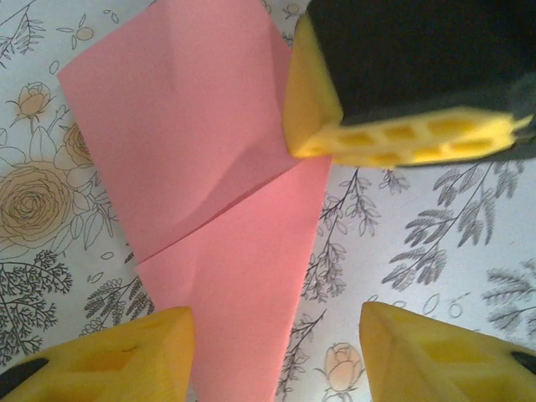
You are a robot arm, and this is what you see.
The floral cloth near <436, 242> would linger in the frame longest under a pan in which direction, left or right?
right

If you covered the half of the photo that doesn't show the part of the paper near <176, 98>, which half would stay visible, left or right?
left

To approach the paper near <176, 98>, should a gripper at the image's centre head right or left in the picture?
left

After a pan to centre the floral cloth near <436, 242> that goes twice as far as needed, on which side of centre does the floral cloth near <436, 242> end up, right or left?
left

